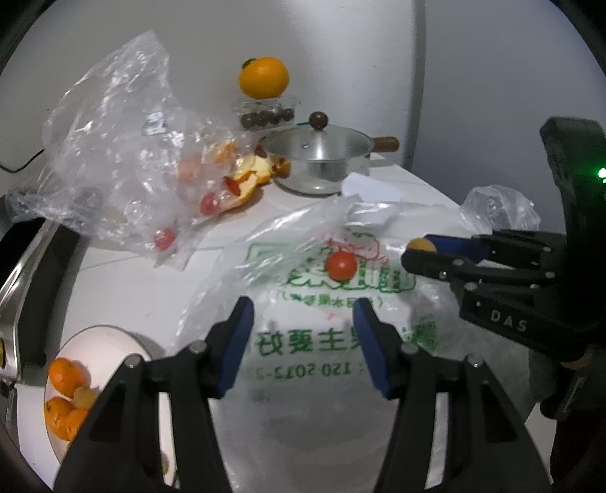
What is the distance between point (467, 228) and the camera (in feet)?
0.577

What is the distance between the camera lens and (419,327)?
0.172m

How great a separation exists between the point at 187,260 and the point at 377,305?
0.208 m

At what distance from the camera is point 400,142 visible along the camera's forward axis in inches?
28.84

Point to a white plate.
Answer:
(102, 350)

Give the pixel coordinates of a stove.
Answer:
[23,265]

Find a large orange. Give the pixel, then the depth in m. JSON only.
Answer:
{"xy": [263, 77], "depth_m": 0.333}

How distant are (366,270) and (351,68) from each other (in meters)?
0.581

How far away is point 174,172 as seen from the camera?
9.20 inches

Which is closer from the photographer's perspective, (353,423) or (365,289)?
(353,423)

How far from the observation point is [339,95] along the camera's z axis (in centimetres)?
53.8

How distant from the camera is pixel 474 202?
0.182 m

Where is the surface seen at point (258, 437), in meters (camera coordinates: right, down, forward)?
(-0.030, 0.133, 0.117)

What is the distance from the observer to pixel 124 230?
23.6 centimetres

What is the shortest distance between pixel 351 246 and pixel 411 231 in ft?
0.192

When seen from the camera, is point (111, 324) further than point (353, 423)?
Yes

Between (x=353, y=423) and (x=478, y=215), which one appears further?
(x=478, y=215)

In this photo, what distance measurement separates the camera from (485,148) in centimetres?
32.8

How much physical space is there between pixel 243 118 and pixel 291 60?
215 mm

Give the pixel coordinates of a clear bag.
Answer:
[124, 151]

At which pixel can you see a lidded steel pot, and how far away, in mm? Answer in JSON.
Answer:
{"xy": [321, 151], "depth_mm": 295}

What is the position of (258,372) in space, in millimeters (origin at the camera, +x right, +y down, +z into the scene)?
(-33, 97, 156)
